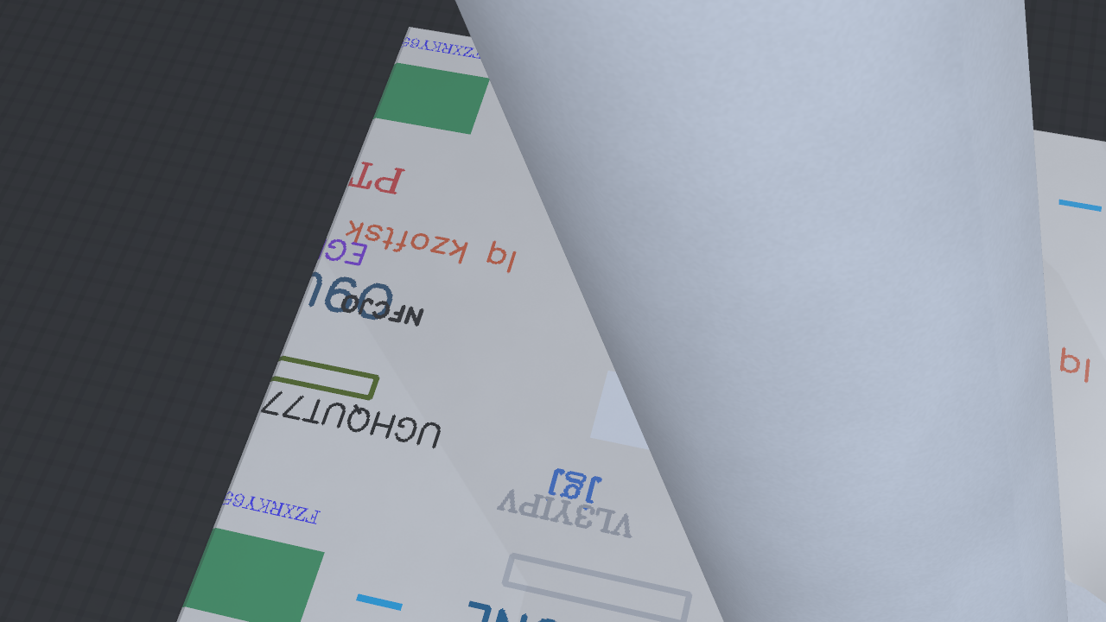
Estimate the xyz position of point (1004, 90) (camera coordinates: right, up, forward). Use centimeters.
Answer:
(5.6, 2.8, 19.7)

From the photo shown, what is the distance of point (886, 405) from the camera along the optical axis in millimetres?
222

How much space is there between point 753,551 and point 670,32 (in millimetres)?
119

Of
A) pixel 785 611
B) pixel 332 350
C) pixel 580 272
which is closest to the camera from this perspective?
pixel 580 272

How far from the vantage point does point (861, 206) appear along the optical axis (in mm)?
190

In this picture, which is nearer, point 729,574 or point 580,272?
point 580,272

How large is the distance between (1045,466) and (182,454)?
147.5 centimetres

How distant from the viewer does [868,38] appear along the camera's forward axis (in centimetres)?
17.2

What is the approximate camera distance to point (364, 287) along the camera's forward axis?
2.460 ft

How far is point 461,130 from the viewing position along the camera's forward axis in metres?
0.80

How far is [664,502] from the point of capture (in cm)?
68.5

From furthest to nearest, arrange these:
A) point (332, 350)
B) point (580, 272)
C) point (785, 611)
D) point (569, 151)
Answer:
point (332, 350), point (785, 611), point (580, 272), point (569, 151)

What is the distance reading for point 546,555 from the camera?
0.68 m

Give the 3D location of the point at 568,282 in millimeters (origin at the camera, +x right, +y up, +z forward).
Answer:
(8, 13, 746)

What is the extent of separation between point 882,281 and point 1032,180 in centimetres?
3.2

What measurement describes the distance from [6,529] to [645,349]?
1.53 metres

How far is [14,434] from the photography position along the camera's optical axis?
168.1 centimetres

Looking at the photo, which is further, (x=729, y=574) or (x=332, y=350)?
(x=332, y=350)

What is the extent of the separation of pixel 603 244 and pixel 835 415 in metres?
0.04

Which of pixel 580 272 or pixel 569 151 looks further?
pixel 580 272

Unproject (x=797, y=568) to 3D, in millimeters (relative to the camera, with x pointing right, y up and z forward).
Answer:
(41, -43, 260)

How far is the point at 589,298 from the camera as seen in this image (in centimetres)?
22.8

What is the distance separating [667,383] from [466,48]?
616 millimetres
